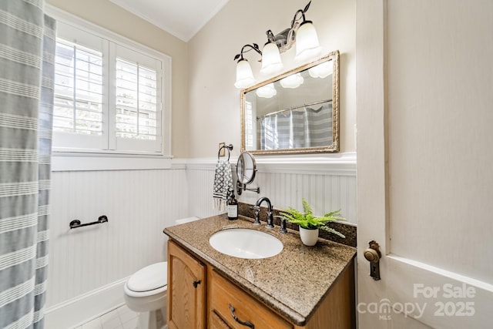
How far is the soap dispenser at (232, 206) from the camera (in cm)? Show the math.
Opposite edges: (232, 189), (232, 220)
Real size ≈ 22.6 cm
Apparent size = 220 − 189 = 31 px
Focal length ≈ 180 px
Distance = focal length × real size ÷ apparent size = 180 × 22.6 ÷ 31 = 131.2 cm
